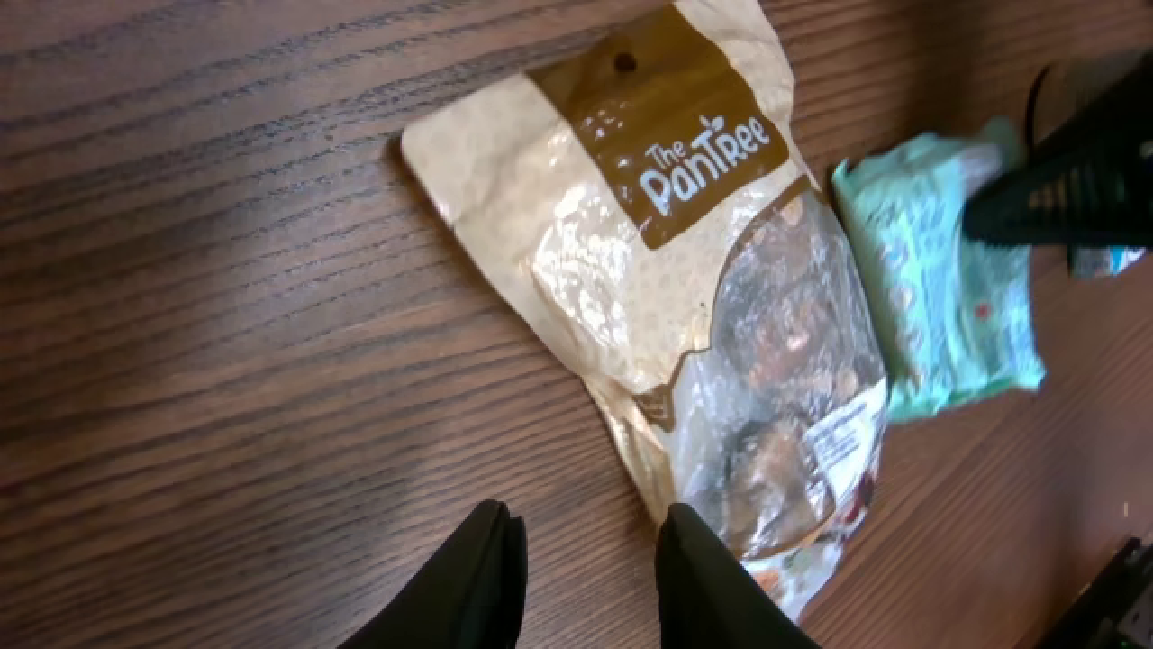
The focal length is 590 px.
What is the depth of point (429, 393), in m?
0.173
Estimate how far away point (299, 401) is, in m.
0.155
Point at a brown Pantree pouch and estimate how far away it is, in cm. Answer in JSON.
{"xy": [615, 173], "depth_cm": 17.1}
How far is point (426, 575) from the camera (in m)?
0.070
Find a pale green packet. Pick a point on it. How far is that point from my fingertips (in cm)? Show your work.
Where the fingertips would meet: pixel (571, 533), depth ≈ 9.5 cm
Pale green packet: pixel (946, 282), depth ≈ 25.3 cm
Forward = object depth − fingertip depth = 25.3 − 9.5 = 15.8 cm
Right of the fingertips ≈ 16.2 cm
Down from the fingertips ≈ -5.3 cm
Total distance = √(forward² + right² + down²) = √(15.8² + 16.2² + (-5.3)²) = 23.2 cm
